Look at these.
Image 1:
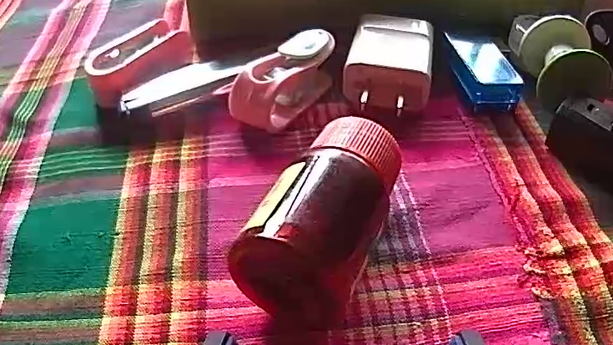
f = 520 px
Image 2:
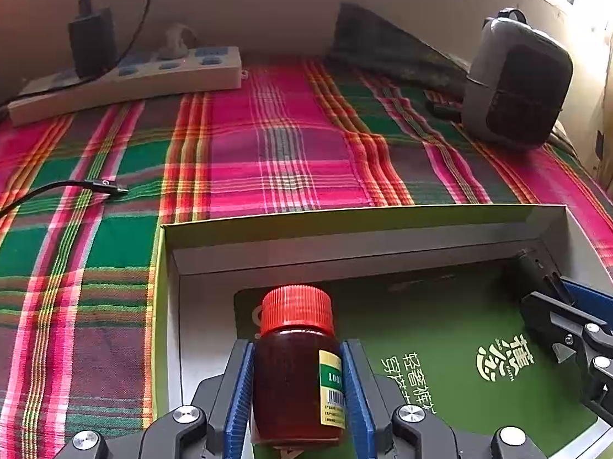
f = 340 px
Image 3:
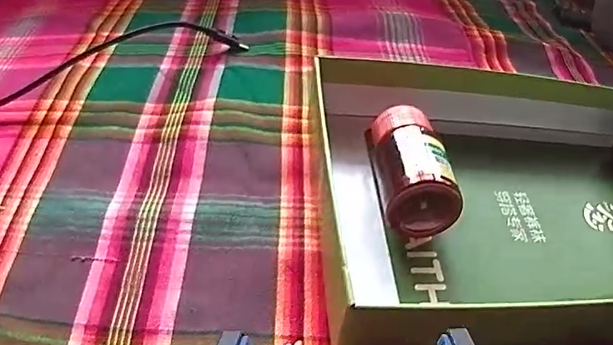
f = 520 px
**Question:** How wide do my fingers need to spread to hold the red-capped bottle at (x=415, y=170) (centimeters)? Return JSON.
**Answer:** {"answer_cm": 3.0}

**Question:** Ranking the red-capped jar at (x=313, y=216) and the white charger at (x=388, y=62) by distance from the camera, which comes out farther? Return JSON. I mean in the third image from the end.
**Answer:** {"answer": "white charger"}

